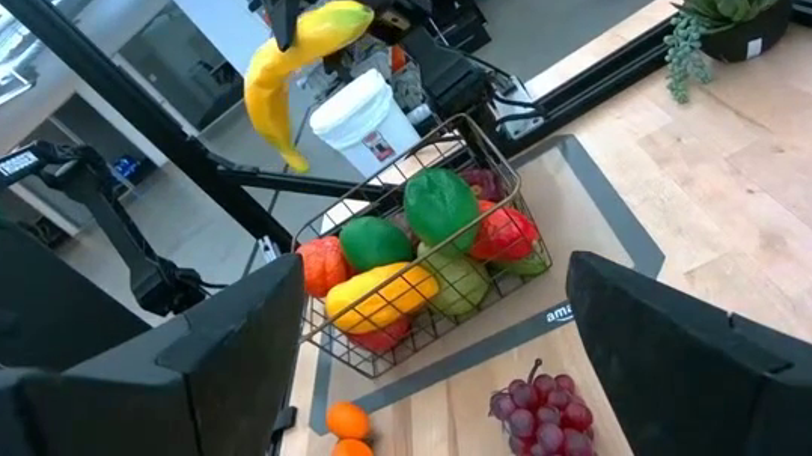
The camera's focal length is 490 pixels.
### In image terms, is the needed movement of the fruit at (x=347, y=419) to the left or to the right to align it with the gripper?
Right

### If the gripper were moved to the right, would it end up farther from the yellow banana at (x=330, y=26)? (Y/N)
Y

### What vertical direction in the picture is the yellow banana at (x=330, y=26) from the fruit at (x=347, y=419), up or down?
Up

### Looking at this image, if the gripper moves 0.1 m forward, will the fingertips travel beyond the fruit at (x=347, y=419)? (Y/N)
N

